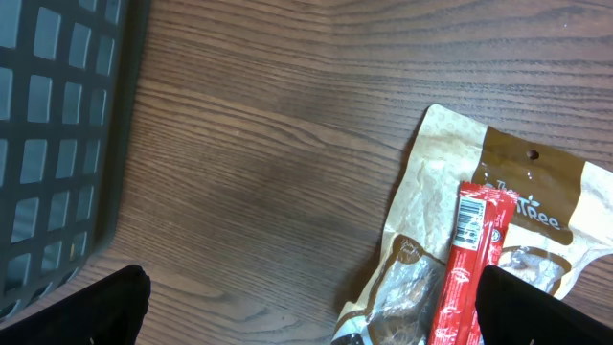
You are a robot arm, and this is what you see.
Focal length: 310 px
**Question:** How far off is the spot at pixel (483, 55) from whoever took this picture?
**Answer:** The depth is 22.4 centimeters.

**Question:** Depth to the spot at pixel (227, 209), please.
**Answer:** About 27.1 centimeters from the camera.

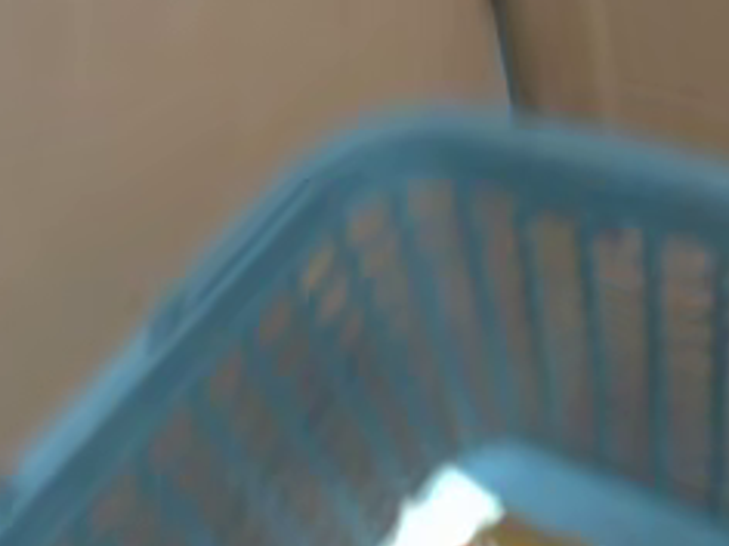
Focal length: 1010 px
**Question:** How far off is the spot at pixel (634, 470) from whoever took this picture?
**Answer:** The depth is 58.3 centimeters.

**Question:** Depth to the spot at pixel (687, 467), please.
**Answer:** About 54.9 centimeters from the camera.

